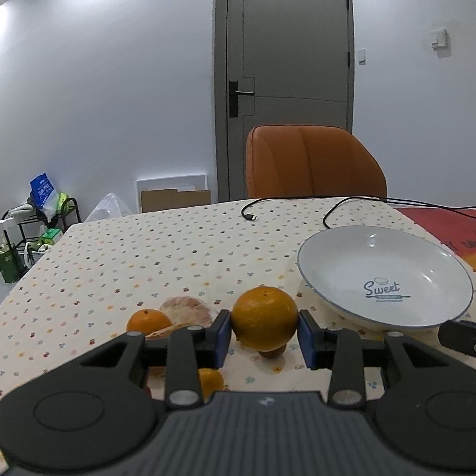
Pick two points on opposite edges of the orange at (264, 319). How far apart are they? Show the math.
True size ≈ 3.5 cm
Endpoints: (264, 286), (264, 351)
Size in the image = 351 − 286 = 65 px
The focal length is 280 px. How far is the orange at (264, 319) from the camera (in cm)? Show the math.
Distance from the camera = focal length × true size ÷ size in the image = 280 × 3.5 ÷ 65 = 15.1 cm
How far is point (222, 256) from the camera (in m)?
0.381
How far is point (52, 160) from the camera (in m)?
1.399
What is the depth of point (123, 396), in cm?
5.4
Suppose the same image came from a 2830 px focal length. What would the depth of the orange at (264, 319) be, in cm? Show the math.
Distance from the camera = focal length × true size ÷ size in the image = 2830 × 3.5 ÷ 65 = 152.4 cm
